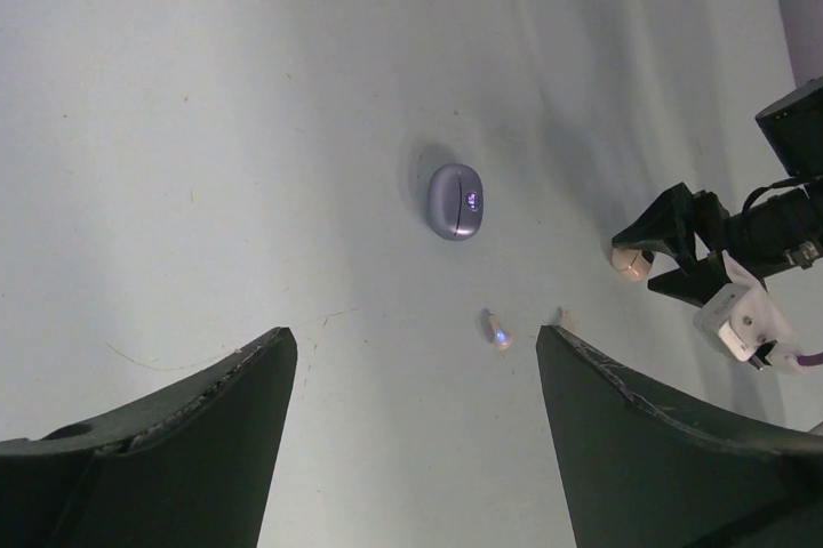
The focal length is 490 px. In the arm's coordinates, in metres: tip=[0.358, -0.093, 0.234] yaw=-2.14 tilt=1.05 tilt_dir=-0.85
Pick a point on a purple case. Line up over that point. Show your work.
Purple case: at (456, 202)
Going straight down, the gripper lands at: (283, 334)
Error right in the image ≈ 0.130 m
Error up in the image ≈ 0.105 m
Image right, in the arm's axes = (cos(yaw), sin(yaw)) = (cos(-2.14), sin(-2.14)) = (-0.539, -0.842)
Image up, in the arm's axes = (-sin(yaw), cos(yaw)) = (0.842, -0.539)
Move = error right · image right + error up · image up = 0.130 · (-0.539, -0.842) + 0.105 · (0.842, -0.539) = (0.018, -0.166) m
New position = tip + move = (0.358, -0.093) + (0.018, -0.166) = (0.376, -0.259) m
Distance to move = √(0.018² + (-0.166)²) = 0.167 m
Already lined up (within 0.02 m)? 0.167 ≥ 0.02, so no
